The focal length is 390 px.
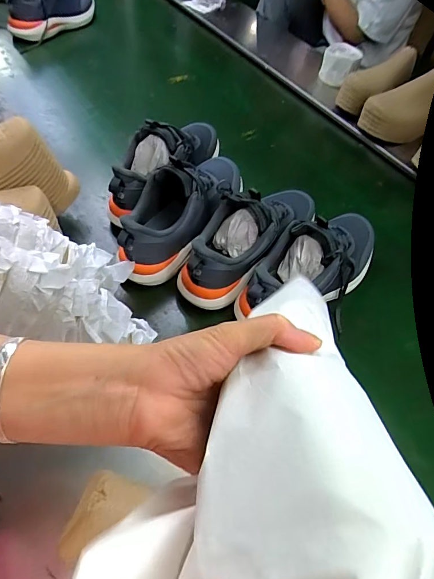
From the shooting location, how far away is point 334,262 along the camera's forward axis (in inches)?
22.39

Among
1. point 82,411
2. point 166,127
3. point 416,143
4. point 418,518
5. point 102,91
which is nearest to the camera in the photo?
point 418,518

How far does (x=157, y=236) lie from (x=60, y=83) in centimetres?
74.0

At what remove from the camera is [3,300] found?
353 mm

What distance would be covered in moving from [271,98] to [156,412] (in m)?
1.12

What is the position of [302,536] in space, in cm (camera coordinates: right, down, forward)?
(3.2, 9.3, 14.6)

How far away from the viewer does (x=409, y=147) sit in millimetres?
965

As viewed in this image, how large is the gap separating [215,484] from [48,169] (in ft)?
1.93

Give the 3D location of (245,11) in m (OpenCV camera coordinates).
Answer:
(0.111, -1.075, 1.493)

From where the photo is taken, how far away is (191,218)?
625 mm

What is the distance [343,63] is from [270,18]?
21.38 inches

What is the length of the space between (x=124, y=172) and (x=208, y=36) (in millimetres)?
846

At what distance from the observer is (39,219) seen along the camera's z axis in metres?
0.47

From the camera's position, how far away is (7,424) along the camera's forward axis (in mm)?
217

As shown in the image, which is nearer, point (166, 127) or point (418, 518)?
point (418, 518)

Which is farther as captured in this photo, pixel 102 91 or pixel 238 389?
pixel 102 91

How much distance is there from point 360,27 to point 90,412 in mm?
1535

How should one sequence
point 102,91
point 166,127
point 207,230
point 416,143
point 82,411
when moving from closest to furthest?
point 82,411 < point 207,230 < point 166,127 < point 416,143 < point 102,91

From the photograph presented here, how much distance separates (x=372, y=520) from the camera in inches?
5.57

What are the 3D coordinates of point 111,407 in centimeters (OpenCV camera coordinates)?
(-5.6, 6.3, 20.6)

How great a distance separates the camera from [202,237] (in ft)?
1.93

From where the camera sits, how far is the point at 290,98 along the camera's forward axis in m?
1.11

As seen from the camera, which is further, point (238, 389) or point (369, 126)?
point (369, 126)
